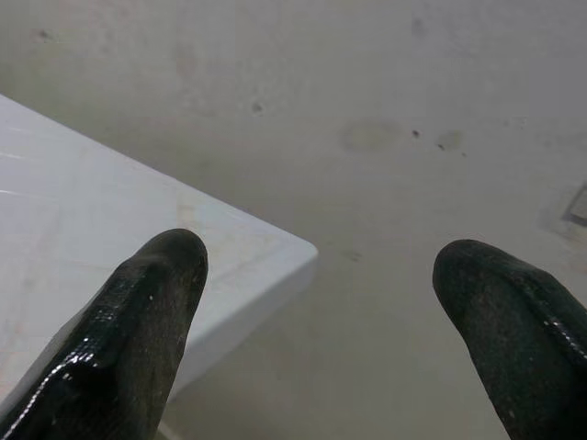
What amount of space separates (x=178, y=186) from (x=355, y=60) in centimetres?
27.4

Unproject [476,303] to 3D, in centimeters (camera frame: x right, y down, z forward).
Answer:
(4.1, 1.9, 8.4)

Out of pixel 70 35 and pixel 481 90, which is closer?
pixel 481 90

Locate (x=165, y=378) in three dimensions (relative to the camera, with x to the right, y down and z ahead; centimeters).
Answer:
(-2.6, 3.2, 7.6)

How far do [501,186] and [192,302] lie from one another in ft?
1.397

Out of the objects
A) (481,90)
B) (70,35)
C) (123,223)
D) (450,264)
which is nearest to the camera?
(450,264)

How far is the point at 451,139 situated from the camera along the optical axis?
0.439m

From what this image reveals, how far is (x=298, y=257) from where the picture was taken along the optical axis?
39.0cm

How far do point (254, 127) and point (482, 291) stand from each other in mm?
520

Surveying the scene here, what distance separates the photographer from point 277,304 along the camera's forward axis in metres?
0.358

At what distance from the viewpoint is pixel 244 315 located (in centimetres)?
29.7

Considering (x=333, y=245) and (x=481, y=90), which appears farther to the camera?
(x=333, y=245)

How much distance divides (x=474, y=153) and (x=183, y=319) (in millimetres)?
429

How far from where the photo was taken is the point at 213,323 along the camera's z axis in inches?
10.17

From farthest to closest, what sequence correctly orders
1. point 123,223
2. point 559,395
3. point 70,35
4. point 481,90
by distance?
1. point 70,35
2. point 481,90
3. point 123,223
4. point 559,395

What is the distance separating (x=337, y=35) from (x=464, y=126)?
0.647ft

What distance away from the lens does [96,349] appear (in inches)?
2.25

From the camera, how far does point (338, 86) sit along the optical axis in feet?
1.614

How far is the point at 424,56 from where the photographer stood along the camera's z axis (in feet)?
1.423

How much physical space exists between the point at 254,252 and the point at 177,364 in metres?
0.285

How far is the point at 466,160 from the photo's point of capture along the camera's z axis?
436mm

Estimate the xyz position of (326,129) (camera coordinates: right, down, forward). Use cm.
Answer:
(4.6, -12.3, 51.2)

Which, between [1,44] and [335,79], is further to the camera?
[1,44]
